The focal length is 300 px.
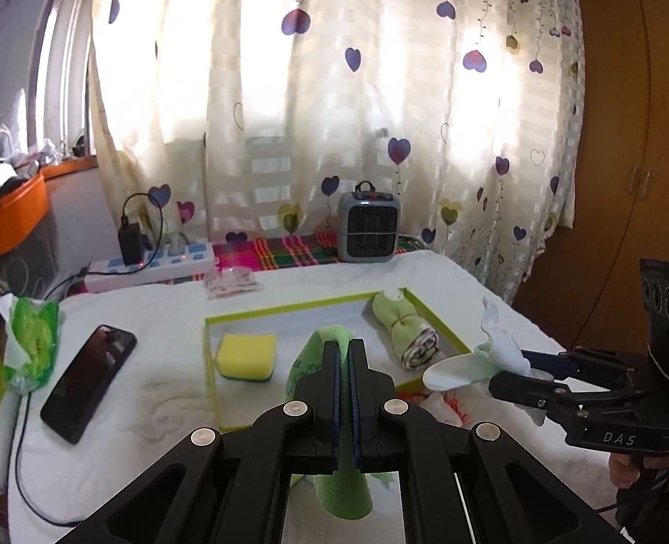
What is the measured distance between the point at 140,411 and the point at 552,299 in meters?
1.219

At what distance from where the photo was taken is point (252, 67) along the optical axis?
0.440 metres

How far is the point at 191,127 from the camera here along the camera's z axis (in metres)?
0.453

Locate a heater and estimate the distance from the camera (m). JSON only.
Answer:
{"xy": [368, 226], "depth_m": 0.529}

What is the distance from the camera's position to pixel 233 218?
56.1 centimetres

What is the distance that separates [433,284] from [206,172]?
1.487 feet

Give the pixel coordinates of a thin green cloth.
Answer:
[311, 368]

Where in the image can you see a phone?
(89, 382)

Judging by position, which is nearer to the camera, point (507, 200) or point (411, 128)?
point (411, 128)

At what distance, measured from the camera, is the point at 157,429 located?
217 millimetres

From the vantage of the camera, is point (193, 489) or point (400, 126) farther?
point (400, 126)

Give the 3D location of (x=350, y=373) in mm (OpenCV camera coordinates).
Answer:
(5, 34, 97)

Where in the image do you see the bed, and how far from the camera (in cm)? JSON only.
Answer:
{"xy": [149, 426], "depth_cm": 21.7}

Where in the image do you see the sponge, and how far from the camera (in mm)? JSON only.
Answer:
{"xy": [247, 355], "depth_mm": 280}

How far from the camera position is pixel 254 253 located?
1.860 feet

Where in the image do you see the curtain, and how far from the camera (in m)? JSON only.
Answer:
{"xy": [340, 89], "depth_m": 0.490}

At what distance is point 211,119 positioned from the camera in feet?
1.365

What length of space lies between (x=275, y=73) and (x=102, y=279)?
0.488 metres

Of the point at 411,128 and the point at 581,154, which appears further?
the point at 581,154

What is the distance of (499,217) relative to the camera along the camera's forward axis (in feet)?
2.935

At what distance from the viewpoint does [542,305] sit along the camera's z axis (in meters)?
0.932

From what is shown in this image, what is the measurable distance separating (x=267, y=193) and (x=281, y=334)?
32.5 cm

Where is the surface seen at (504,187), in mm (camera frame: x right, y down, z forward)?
(566, -281, 844)
